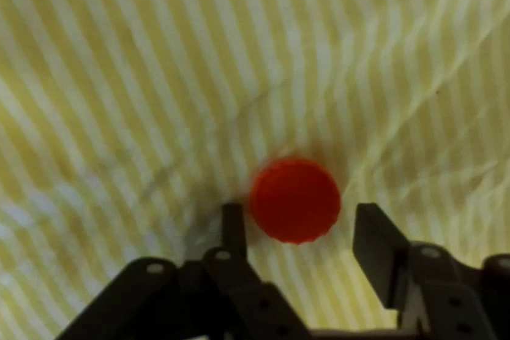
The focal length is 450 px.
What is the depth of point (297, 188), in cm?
15.6
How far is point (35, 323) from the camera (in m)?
0.16
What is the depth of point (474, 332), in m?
0.09
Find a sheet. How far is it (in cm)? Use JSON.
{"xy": [11, 136], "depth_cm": 12.9}
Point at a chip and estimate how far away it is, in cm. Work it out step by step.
Position in the image: (296, 200)
Opposite edges: (251, 185), (339, 215)
Size in the image = sqrt((339 - 251)^2 + (215 - 185)^2) = 93 px
Physical size ≈ 3.3 cm
Depth = focal length * physical size / size in the image = 450 * 3.3 / 93 = 16.0 cm
